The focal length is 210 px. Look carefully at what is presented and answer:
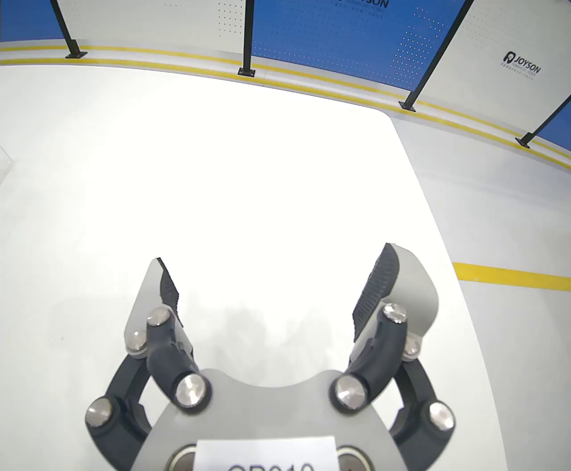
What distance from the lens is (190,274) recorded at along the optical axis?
0.652 feet

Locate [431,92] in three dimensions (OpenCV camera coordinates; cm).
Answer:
(137.5, -123.6, 185.9)

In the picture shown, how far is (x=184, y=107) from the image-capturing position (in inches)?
13.81

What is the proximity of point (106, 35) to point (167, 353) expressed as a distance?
2726 mm

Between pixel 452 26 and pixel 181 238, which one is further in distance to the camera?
pixel 452 26

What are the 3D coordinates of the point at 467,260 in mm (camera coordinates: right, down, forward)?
(1059, 186, 1165)

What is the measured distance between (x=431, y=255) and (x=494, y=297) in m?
1.318

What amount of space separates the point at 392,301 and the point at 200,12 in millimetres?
2266

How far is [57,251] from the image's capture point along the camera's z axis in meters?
0.192

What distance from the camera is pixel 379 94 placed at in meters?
1.946

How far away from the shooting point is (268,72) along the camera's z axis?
6.084ft

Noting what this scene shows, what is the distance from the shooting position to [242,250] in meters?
0.219

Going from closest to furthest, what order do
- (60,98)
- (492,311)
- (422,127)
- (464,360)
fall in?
(464,360), (60,98), (492,311), (422,127)

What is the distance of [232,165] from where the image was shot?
286mm

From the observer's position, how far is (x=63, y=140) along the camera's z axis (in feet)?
0.899

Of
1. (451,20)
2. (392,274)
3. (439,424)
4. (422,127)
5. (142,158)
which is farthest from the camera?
(422,127)

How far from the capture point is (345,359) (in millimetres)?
173

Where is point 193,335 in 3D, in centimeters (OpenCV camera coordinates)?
(-7.0, 8.7, 17.0)

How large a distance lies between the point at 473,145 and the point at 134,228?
101.57 inches

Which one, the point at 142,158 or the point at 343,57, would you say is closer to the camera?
the point at 142,158

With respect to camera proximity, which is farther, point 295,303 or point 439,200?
point 439,200

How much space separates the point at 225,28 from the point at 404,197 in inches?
81.42

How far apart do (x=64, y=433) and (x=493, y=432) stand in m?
0.327
